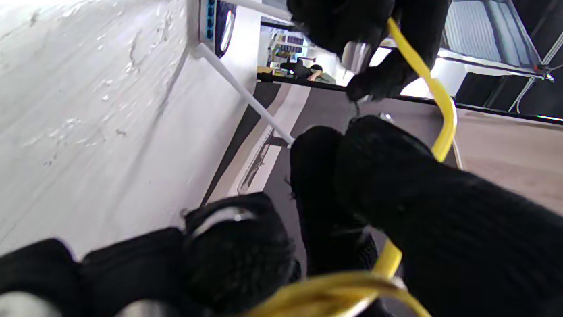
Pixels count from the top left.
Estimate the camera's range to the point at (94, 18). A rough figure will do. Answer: Approximately 0.29 meters
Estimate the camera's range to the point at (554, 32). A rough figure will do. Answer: Approximately 4.08 meters
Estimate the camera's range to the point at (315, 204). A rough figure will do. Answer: Approximately 0.11 meters
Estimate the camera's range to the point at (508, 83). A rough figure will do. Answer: Approximately 4.42 meters
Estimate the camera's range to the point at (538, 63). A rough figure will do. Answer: Approximately 1.65 meters
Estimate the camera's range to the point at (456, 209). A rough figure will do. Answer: Approximately 0.06 meters
